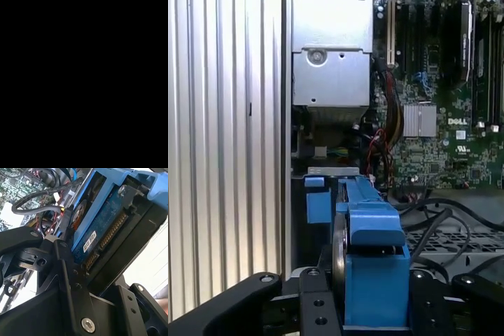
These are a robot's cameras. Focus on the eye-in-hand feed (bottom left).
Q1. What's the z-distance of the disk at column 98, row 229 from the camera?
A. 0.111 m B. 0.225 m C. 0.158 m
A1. A. 0.111 m

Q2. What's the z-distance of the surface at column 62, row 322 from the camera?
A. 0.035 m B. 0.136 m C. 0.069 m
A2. C. 0.069 m

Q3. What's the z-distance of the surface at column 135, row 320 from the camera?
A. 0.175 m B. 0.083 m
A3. B. 0.083 m

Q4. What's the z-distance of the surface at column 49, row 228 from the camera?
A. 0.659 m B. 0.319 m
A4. B. 0.319 m

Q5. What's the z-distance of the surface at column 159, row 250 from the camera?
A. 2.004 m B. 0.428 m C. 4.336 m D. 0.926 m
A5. B. 0.428 m

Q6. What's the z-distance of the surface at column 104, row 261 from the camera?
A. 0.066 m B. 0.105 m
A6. B. 0.105 m

